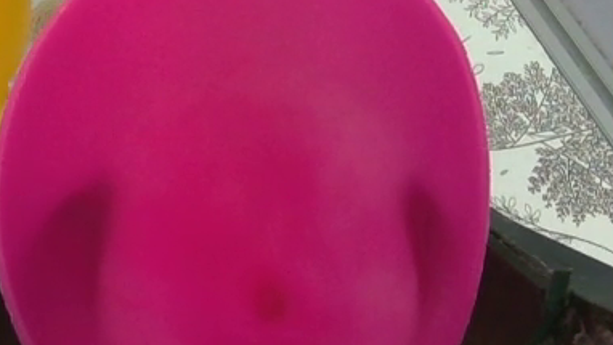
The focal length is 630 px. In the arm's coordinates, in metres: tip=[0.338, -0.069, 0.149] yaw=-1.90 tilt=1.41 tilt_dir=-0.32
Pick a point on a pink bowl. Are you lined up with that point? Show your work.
Pink bowl: at (239, 178)
Going straight down, the gripper lands at: (254, 191)
Gap right in the image ≈ -0.001 m
Gap up in the image ≈ -0.010 m (measured in the arm's xy plane; from this camera angle, the point appears above the landing spot)
Image right, in the arm's axes = (cos(yaw), sin(yaw)) = (cos(-1.90), sin(-1.90)) = (-0.323, -0.946)
Image up, in the arm's axes = (-sin(yaw), cos(yaw)) = (0.946, -0.323)
Move = gap right * image right + gap up * image up = -0.001 * (-0.323, -0.946) + (-0.010) * (0.946, -0.323) = (-0.009, 0.004) m
Target = tip + move = (0.338, -0.069) + (-0.009, 0.004) = (0.329, -0.065) m
Length of the move = sqrt((-0.009)^2 + 0.004^2) = 0.010 m
Lined up (within 0.02 m)? 0.010 < 0.02, so yes
